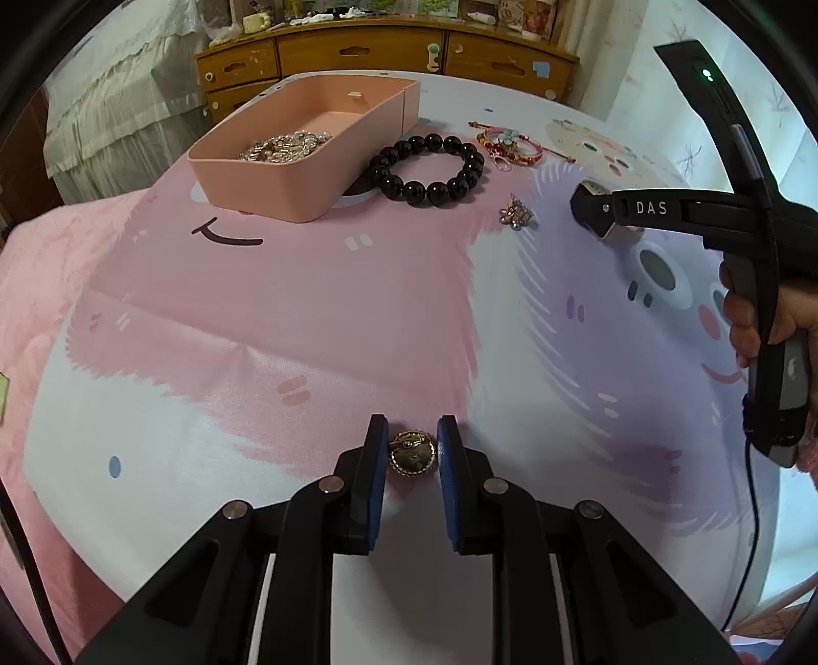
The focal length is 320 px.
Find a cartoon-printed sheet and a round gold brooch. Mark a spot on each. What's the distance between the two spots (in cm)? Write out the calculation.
Cartoon-printed sheet: pixel (307, 317), depth ≈ 15.2 cm
Round gold brooch: pixel (412, 453), depth ≈ 12.6 cm
Difference across the image ≈ 7.9 cm
Depth difference = 15.2 − 12.6 = 2.6 cm
Straight-line distance = √(difference across the image² + depth difference²) = √(7.9² + 2.6²) = 8.3 cm
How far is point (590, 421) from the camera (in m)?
0.134
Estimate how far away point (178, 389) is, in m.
0.132
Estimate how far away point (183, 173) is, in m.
0.222
